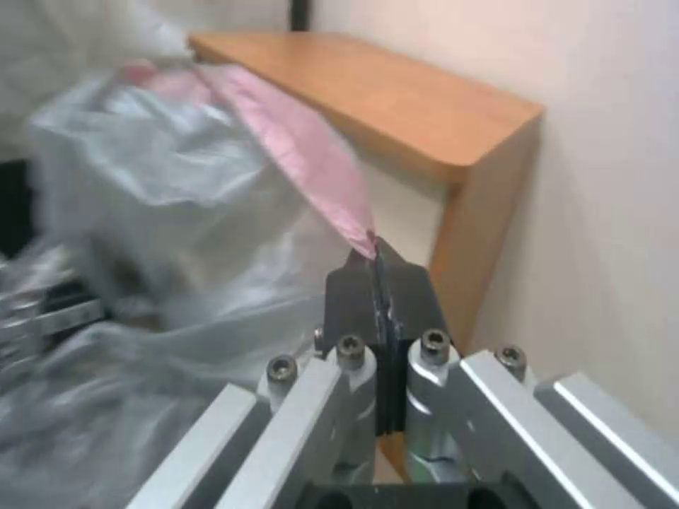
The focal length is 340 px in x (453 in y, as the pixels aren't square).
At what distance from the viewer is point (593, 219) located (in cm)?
50.6

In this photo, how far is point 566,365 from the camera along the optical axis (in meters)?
0.58

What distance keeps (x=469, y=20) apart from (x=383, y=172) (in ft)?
1.13

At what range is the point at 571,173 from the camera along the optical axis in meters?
0.51

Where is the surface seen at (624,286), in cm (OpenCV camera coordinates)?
(43.0, 3.6, 50.3)

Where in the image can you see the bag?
(177, 198)

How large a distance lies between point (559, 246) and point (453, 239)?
0.33 meters

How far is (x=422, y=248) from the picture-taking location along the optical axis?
322 millimetres

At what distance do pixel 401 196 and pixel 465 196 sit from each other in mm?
57

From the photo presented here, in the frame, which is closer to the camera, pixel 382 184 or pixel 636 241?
pixel 382 184

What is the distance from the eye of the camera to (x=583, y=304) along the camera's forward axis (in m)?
0.54

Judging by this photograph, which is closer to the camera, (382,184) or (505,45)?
(382,184)

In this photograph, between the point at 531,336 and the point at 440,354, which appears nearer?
the point at 440,354

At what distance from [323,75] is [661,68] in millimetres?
423

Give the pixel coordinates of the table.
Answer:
(396, 100)

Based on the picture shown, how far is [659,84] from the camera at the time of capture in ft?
1.39

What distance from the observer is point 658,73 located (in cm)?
42.2

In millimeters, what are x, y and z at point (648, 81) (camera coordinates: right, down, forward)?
(398, -167, 430)

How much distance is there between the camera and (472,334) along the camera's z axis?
680 millimetres
